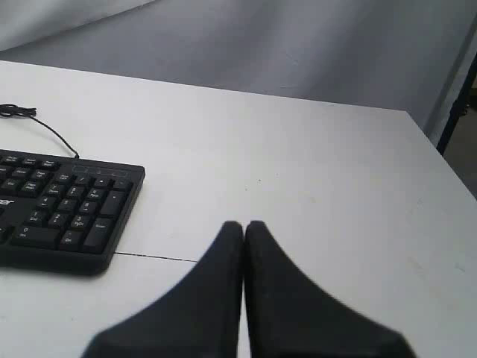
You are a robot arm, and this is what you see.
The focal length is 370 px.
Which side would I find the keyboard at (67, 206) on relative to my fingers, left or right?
Left.

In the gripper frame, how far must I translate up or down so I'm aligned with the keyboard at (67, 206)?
Down 0.084 m.

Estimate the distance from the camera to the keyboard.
Around 0.343 m.

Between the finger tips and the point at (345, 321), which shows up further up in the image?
The finger tips.

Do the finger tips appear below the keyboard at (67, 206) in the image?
Yes.

